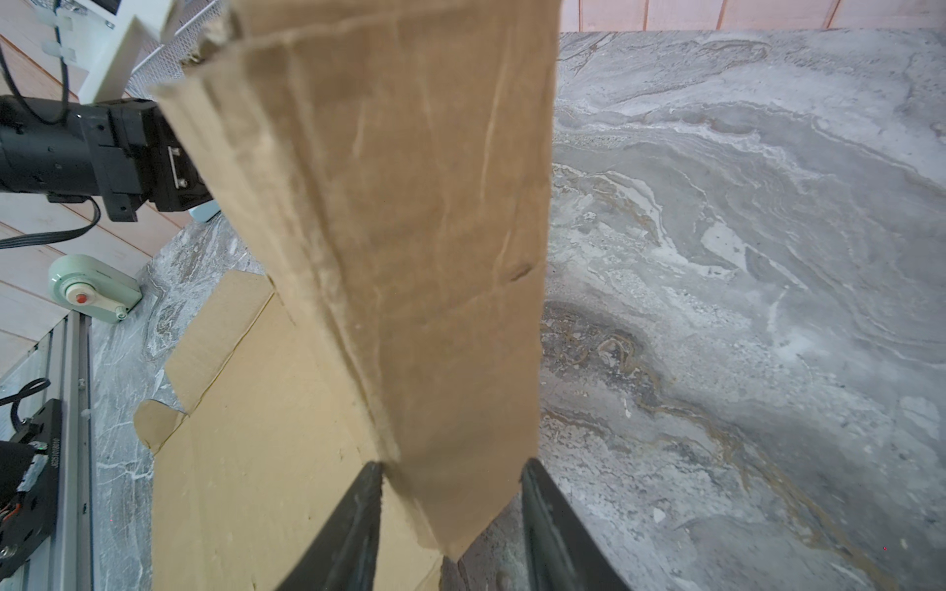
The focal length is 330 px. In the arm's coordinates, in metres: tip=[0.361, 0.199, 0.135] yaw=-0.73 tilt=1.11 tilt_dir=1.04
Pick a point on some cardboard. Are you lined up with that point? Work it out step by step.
Cardboard: pixel (362, 128)
Going straight down, the gripper lands at: (526, 505)
Error right in the image ~ 0.017 m (measured parallel to the ground, though from here the point appears left of the landing spot)
Error up in the image ~ 0.037 m
Image right, in the arm's axes = (cos(yaw), sin(yaw)) = (cos(-0.73), sin(-0.73)) = (0.745, -0.667)
Image up, in the arm's axes = (-sin(yaw), cos(yaw)) = (0.667, 0.745)
Move = error right * image right + error up * image up = 0.017 * (0.745, -0.667) + 0.037 * (0.667, 0.745) = (0.037, 0.016) m
Target = tip + move = (0.361, 0.199) + (0.037, 0.016) = (0.398, 0.215) m
Distance to move = sqrt(0.037**2 + 0.016**2) = 0.040 m
Lined up (within 0.02 m)? 0.040 >= 0.02, so no
